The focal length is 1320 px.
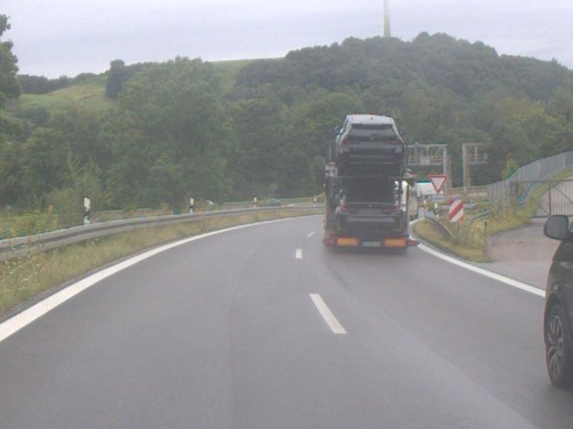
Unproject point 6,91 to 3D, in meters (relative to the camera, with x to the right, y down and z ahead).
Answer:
(-8.29, -3.49, 38.80)

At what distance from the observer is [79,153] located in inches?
1284

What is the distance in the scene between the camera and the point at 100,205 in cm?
3223

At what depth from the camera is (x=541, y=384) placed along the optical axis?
11.2m

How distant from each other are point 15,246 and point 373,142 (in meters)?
16.3

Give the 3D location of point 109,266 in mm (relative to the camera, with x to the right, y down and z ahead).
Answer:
(-3718, 1033, 27598)

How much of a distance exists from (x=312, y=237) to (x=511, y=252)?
264 inches

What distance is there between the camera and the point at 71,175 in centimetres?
3197

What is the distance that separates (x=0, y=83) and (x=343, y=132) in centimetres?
1023

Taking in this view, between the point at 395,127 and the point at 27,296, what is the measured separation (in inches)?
741

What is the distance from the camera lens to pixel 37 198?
96.1 feet

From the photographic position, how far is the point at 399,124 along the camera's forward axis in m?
35.6

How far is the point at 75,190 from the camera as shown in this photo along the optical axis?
3272 centimetres

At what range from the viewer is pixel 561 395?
1077 centimetres

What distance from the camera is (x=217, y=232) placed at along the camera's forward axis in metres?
52.1

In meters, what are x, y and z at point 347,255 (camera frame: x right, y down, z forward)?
(1.60, 1.04, 35.62)
